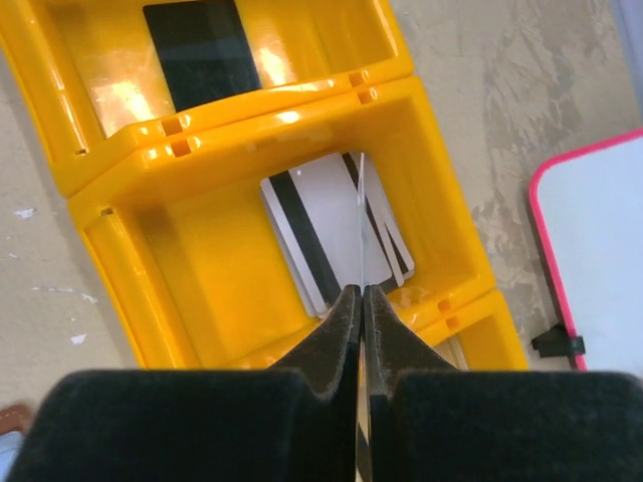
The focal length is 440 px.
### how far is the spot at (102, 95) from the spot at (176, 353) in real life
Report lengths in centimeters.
They're about 14.9 cm apart.

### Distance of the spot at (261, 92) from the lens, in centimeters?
Its depth is about 19.9 cm.

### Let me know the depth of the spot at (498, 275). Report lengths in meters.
I'd say 0.314 m.

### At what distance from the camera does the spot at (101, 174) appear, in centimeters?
It's 19.7 cm away.

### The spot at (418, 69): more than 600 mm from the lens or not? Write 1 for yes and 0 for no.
0

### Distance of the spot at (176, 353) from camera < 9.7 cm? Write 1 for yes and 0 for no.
0

